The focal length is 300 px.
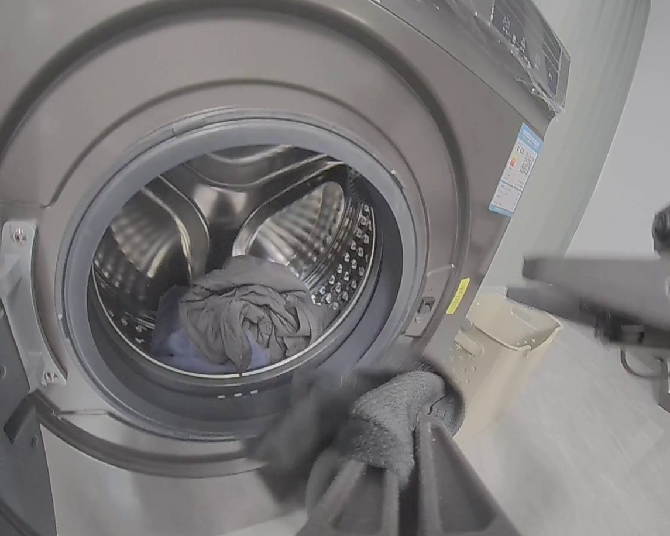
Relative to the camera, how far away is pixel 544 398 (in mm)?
953

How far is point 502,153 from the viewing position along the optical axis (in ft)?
0.954

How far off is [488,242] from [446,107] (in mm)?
199

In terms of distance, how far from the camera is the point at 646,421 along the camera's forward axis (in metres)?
0.843

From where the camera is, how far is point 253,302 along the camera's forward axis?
0.415 m

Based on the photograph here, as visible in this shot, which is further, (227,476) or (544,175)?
(544,175)

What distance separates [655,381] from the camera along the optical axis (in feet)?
3.902

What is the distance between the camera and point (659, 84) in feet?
3.944

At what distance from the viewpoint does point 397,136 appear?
238 mm

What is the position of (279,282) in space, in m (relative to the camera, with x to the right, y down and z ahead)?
(-0.079, 0.021, 0.438)

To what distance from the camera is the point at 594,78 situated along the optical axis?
3.735 feet

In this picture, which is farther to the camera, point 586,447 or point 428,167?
point 586,447

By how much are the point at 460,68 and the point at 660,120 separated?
2.646 metres

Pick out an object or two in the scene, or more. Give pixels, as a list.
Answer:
- cloth [397, 404]

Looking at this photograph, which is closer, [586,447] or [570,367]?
[586,447]

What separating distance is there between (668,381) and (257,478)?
212.2 centimetres

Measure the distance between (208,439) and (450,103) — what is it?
1.353ft

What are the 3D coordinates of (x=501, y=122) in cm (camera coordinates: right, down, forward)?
(16.8, -15.5, 26.6)
